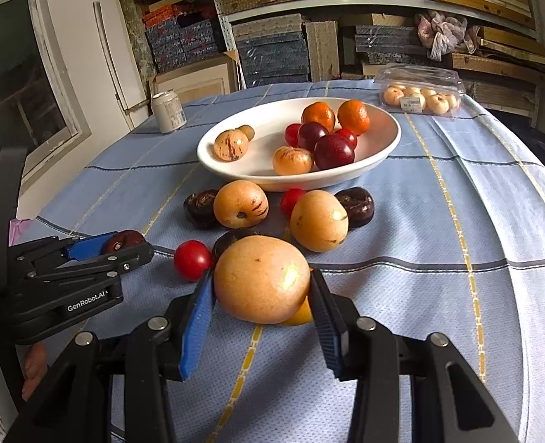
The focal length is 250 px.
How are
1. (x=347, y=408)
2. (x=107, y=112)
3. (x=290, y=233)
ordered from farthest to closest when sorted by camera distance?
(x=107, y=112) → (x=290, y=233) → (x=347, y=408)

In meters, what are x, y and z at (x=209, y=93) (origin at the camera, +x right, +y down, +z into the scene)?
(-0.361, -0.737, 1.303)

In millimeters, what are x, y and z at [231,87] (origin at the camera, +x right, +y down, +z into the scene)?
(-226, -745, 1263)

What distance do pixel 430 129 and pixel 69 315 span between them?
46.1 cm

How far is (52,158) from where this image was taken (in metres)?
0.94

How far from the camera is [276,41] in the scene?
112.9 cm

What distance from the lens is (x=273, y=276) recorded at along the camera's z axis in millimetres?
107

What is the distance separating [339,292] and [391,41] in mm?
1359

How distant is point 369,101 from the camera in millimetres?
434

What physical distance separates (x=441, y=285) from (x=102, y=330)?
0.888ft

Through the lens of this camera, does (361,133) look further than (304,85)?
No

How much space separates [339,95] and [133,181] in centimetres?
44.0

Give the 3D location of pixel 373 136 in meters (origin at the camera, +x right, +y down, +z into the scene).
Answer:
(0.132, -0.108, 0.297)

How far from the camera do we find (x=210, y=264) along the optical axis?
0.18 m

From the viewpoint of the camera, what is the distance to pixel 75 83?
93.4cm

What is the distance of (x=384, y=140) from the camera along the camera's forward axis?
273 millimetres

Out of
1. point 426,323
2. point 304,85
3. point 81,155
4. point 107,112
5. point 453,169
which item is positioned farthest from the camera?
point 107,112

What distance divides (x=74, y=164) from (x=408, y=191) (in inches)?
58.16

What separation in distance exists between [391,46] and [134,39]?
1571 millimetres

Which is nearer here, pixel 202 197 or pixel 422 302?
pixel 422 302

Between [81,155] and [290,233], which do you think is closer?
[290,233]

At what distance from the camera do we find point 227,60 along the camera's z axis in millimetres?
1191

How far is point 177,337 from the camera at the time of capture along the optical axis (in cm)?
7.2
